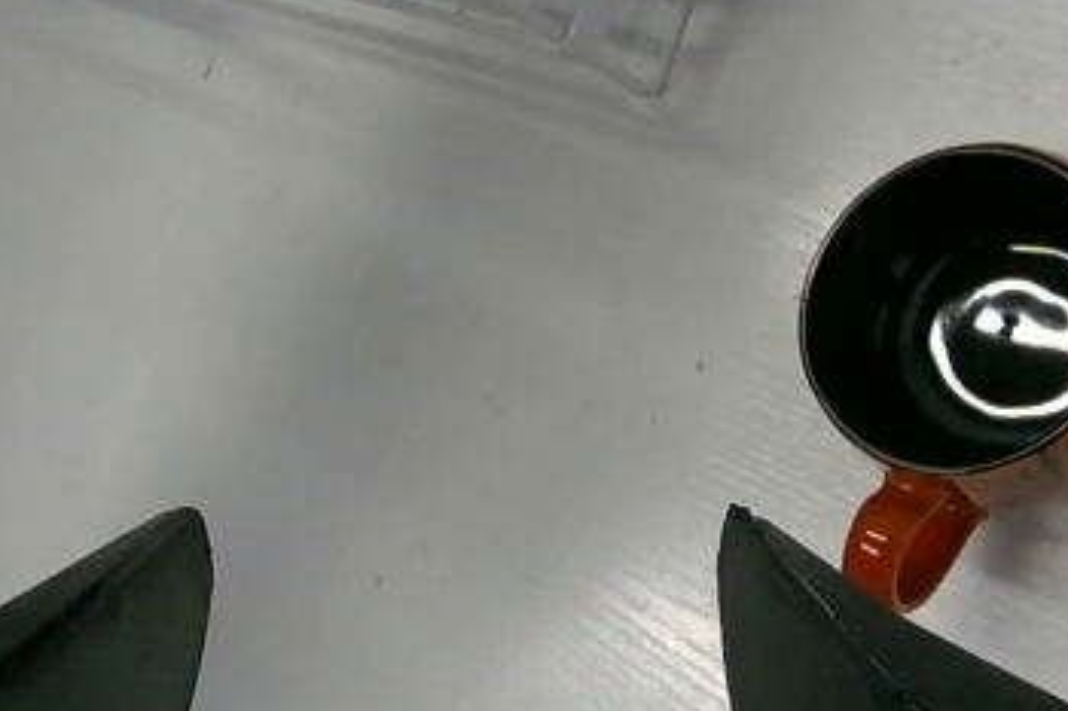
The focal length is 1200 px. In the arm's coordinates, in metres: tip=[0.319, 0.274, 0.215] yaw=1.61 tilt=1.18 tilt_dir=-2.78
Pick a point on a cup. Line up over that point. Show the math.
Cup: pixel (996, 300)
Where the gripper would land: (962, 586)
Error right in the image ≈ 0.020 m
Error up in the image ≈ 0.067 m
Image right, in the arm's axes = (cos(yaw), sin(yaw)) = (cos(1.61), sin(1.61)) = (-0.039, 0.999)
Image up, in the arm's axes = (-sin(yaw), cos(yaw)) = (-0.999, -0.039)
Move = error right * image right + error up * image up = 0.020 * (-0.039, 0.999) + 0.067 * (-0.999, -0.039) = (-0.068, 0.017) m
New position = tip + move = (0.319, 0.274) + (-0.068, 0.017) = (0.251, 0.291) m
Distance to move = sqrt((-0.068)^2 + 0.017^2) = 0.070 m
Lined up before moving (within 0.02 m)? 0.070 >= 0.02, so no
